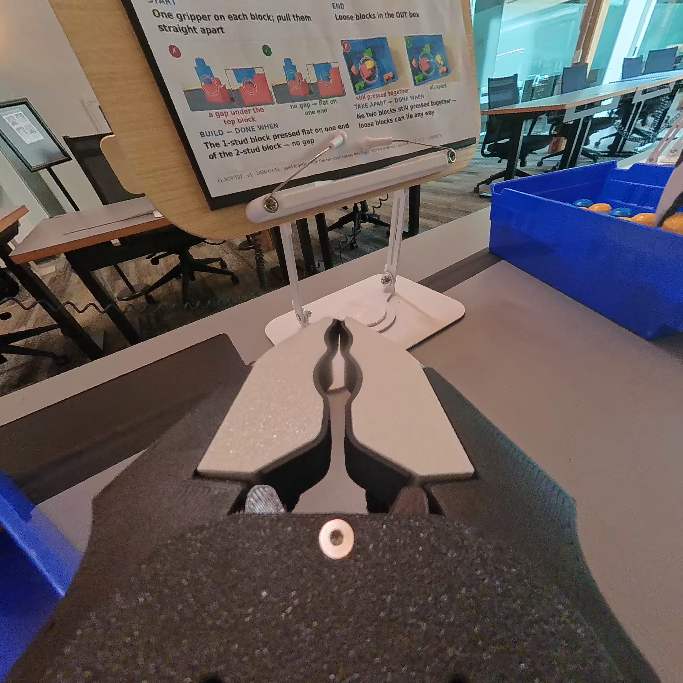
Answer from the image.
how far the white stand @ (x=425, y=310) from the grey table @ (x=536, y=369)
In mm, please. No need to be exact.
=> 140 mm
In this picture, how far from the camera is the white stand @ (x=425, y=310), in mm? No need to be exact.
=> 369 mm
closer one? the spot at pixel (x=198, y=468) / the grey table @ (x=536, y=369)
=> the spot at pixel (x=198, y=468)
Tell which is farther away: the spot at pixel (x=539, y=489) or the spot at pixel (x=677, y=252).
=> the spot at pixel (x=677, y=252)
Say the depth of the spot at pixel (x=646, y=392). In mm, please. No need to be exact.
=> 241 mm
How far away does the spot at pixel (x=145, y=77) sit from the point where this was shot, in mm? No need to be exact.
=> 183 mm
distance camera the spot at pixel (x=119, y=112)
In mm, please. No need to be exact.
=> 182 mm
So how far away from us is the spot at pixel (x=163, y=79) in this picture, in mm? No need to be exact.
=> 185 mm
